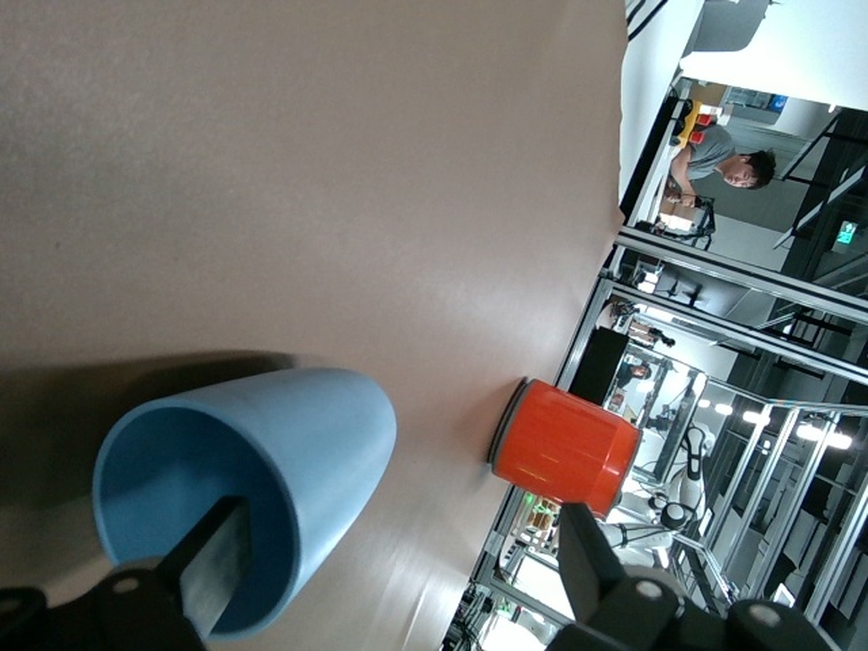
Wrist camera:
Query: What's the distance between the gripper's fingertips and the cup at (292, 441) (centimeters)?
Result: 4.5
